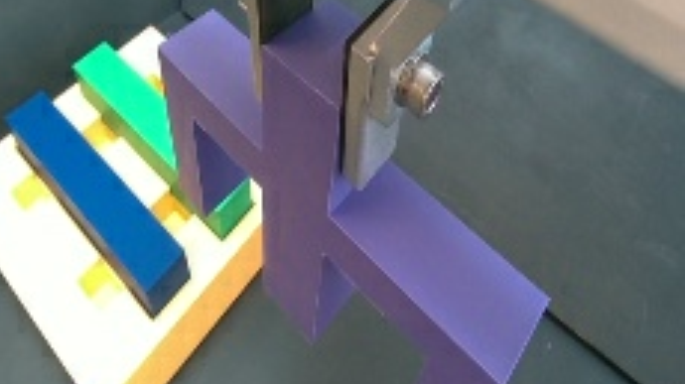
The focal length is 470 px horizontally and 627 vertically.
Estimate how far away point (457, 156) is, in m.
0.440
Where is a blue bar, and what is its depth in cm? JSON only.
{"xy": [135, 245], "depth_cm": 34.4}
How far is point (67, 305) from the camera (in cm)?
35.1
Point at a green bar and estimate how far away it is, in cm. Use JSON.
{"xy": [126, 102], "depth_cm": 41.5}
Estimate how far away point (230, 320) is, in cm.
40.8
